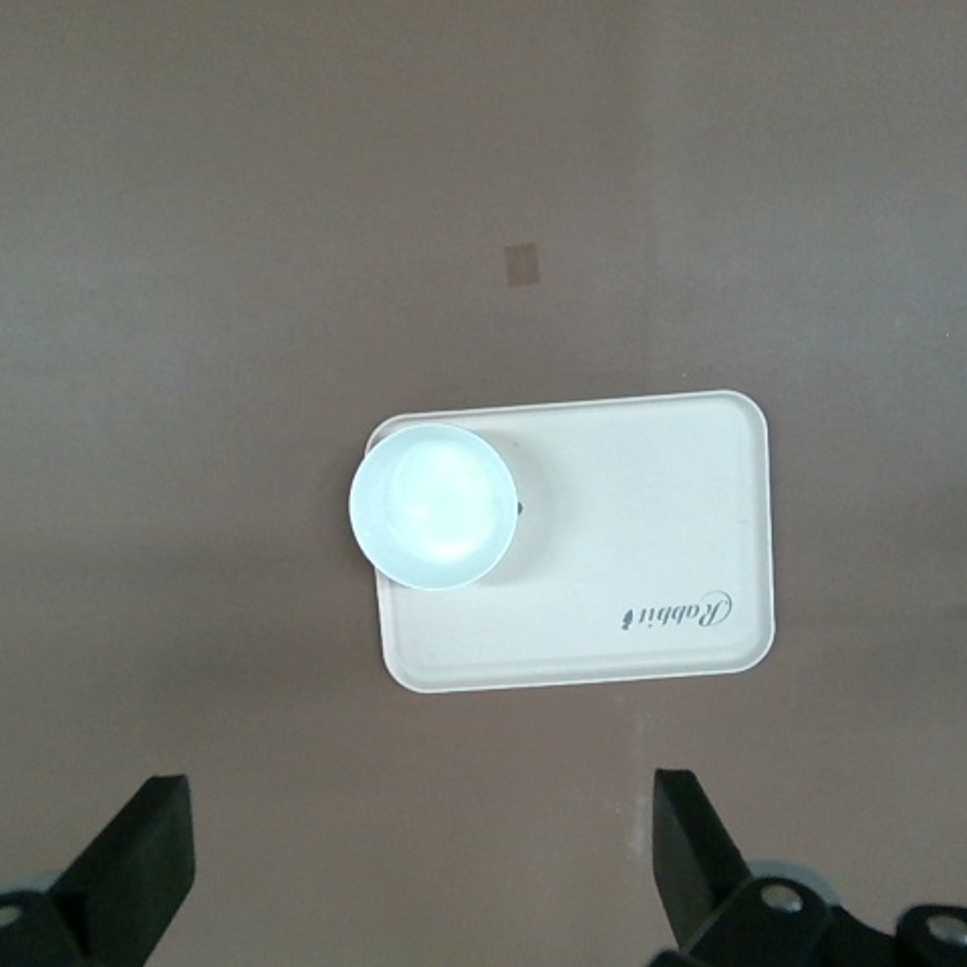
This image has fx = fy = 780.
| the white bowl at (432, 498) width (real) | 12.0 centimeters |
